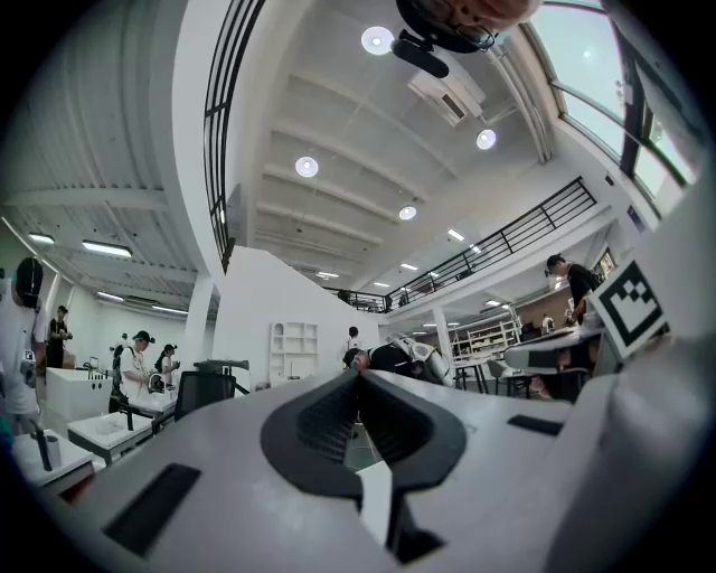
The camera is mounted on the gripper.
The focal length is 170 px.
What distance separates point (329,319) from the camera (m)?
Roughly 4.30 m

How far does the camera sit from point (407,189) (m)?
Roughly 5.56 m

What depth would a depth sensor at the camera report for point (248,147) (m)?
Roughly 2.68 m

is point (402,180) closer than 10 m to the camera
Yes

How far off is point (248,147) from point (329,319) (m)?
Roughly 4.54 m

Tell me the distance from the viewpoint to point (413,225). Give it in m.
Roughly 7.06 m

In this image, which is closer: point (201,309) or point (449,181)?
Point (201,309)

How far is point (449,181) from point (413,225) (m)?
Roughly 2.35 m

